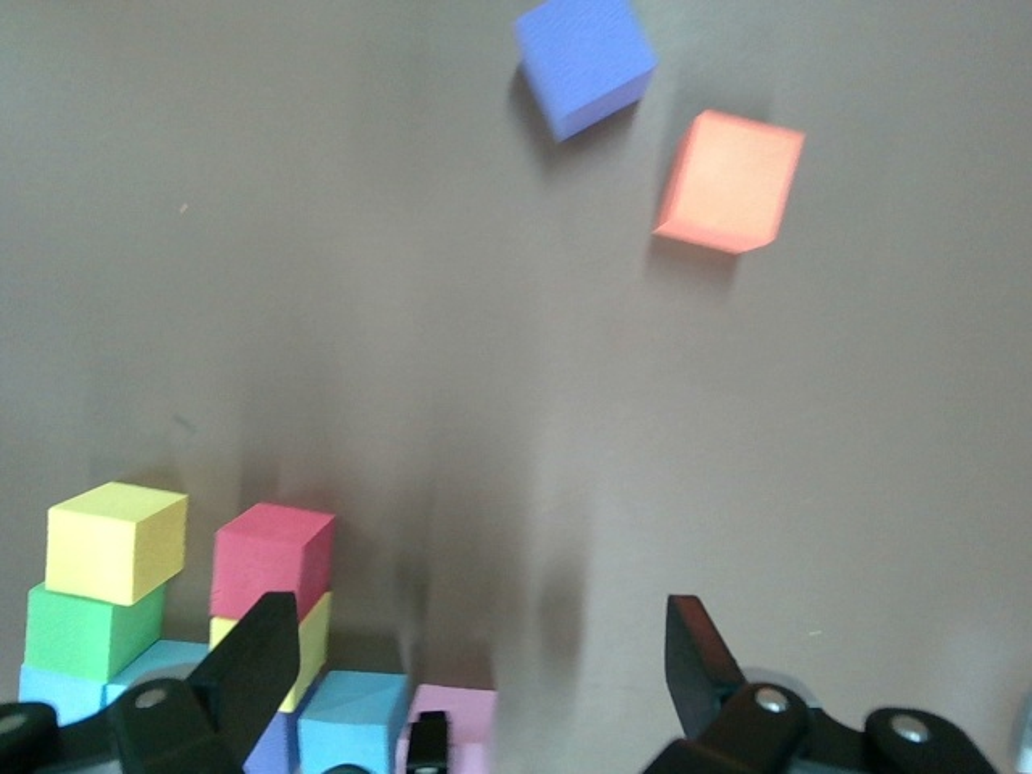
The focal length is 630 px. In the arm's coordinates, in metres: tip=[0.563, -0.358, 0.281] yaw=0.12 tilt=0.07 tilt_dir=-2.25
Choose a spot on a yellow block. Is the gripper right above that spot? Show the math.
Yellow block: at (116, 539)
Where the gripper would land: (526, 426)
Gap right in the picture ≈ -0.275 m
Gap up in the picture ≈ -0.065 m
Picture right, in the arm's axes = (cos(yaw), sin(yaw)) = (cos(0.12), sin(0.12)) = (0.993, 0.120)
Picture up, in the arm's axes = (-sin(yaw), cos(yaw)) = (-0.120, 0.993)
Move = gap right × picture right + gap up × picture up = -0.275 × (0.993, 0.120) + (-0.065) × (-0.120, 0.993) = (-0.265, -0.098) m
Goal = tip + move = (0.563, -0.358) + (-0.265, -0.098) = (0.298, -0.456) m
Distance to move = √((-0.265)² + (-0.098)²) = 0.283 m
Lined up (within 0.02 m)? 0.283 ≥ 0.02, so no
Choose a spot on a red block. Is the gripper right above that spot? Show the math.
Red block: at (278, 547)
Where the gripper would land: (526, 426)
Gap right in the picture ≈ -0.163 m
Gap up in the picture ≈ -0.069 m
Picture right, in the arm's axes = (cos(yaw), sin(yaw)) = (cos(0.12), sin(0.12)) = (0.993, 0.120)
Picture up, in the arm's axes = (-sin(yaw), cos(yaw)) = (-0.120, 0.993)
Move = gap right × picture right + gap up × picture up = -0.163 × (0.993, 0.120) + (-0.069) × (-0.120, 0.993) = (-0.154, -0.088) m
Goal = tip + move = (0.563, -0.358) + (-0.154, -0.088) = (0.409, -0.446) m
Distance to move = √((-0.154)² + (-0.088)²) = 0.177 m
Lined up (within 0.02 m)? 0.177 ≥ 0.02, so no
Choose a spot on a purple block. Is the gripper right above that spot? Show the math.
Purple block: at (471, 708)
Where the gripper would land: (526, 426)
Gap right in the picture ≈ -0.042 m
Gap up in the picture ≈ -0.201 m
Picture right, in the arm's axes = (cos(yaw), sin(yaw)) = (cos(0.12), sin(0.12)) = (0.993, 0.120)
Picture up, in the arm's axes = (-sin(yaw), cos(yaw)) = (-0.120, 0.993)
Move = gap right × picture right + gap up × picture up = -0.042 × (0.993, 0.120) + (-0.201) × (-0.120, 0.993) = (-0.018, -0.205) m
Goal = tip + move = (0.563, -0.358) + (-0.018, -0.205) = (0.545, -0.563) m
Distance to move = √((-0.018)² + (-0.205)²) = 0.206 m
Lined up (within 0.02 m)? 0.206 ≥ 0.02, so no
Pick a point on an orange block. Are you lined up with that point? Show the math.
Orange block: at (736, 162)
Where the gripper would land: (526, 426)
Gap right in the picture ≈ 0.127 m
Gap up in the picture ≈ 0.165 m
Picture right, in the arm's axes = (cos(yaw), sin(yaw)) = (cos(0.12), sin(0.12)) = (0.993, 0.120)
Picture up, in the arm's axes = (-sin(yaw), cos(yaw)) = (-0.120, 0.993)
Move = gap right × picture right + gap up × picture up = 0.127 × (0.993, 0.120) + 0.165 × (-0.120, 0.993) = (0.106, 0.179) m
Goal = tip + move = (0.563, -0.358) + (0.106, 0.179) = (0.669, -0.179) m
Distance to move = √(0.106² + 0.179²) = 0.208 m
Lined up (within 0.02 m)? 0.208 ≥ 0.02, so no
